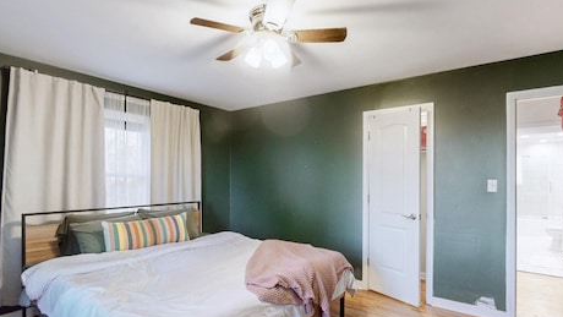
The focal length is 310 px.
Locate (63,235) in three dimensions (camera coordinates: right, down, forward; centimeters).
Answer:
(-203, 72, 271)

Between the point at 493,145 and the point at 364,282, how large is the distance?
1.98m

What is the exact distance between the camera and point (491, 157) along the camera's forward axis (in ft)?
10.0

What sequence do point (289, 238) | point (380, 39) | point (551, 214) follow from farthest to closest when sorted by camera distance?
point (551, 214), point (289, 238), point (380, 39)

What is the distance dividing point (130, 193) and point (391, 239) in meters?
3.04

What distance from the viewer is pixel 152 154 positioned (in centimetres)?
370

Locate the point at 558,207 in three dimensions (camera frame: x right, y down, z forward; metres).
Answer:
(5.90, 1.07, 6.86)

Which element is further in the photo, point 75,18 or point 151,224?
point 151,224

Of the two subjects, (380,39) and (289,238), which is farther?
(289,238)

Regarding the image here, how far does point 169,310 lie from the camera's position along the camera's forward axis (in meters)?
1.55

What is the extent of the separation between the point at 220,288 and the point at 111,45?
7.07ft

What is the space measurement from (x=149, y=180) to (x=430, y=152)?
10.5 ft

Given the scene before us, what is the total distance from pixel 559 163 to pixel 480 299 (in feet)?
18.8

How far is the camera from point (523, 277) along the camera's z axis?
4.17 metres

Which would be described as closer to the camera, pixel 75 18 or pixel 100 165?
pixel 75 18

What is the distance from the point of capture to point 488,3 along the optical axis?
207 cm

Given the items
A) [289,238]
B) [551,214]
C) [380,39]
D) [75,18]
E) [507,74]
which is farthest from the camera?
[551,214]

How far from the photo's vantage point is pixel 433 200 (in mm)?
3307

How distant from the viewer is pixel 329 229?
3.93 metres

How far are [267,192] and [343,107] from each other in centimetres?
162

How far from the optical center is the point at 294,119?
435 cm

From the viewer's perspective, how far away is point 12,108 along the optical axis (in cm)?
265

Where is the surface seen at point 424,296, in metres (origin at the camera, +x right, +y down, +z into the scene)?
(1.55, 1.53, 3.37)
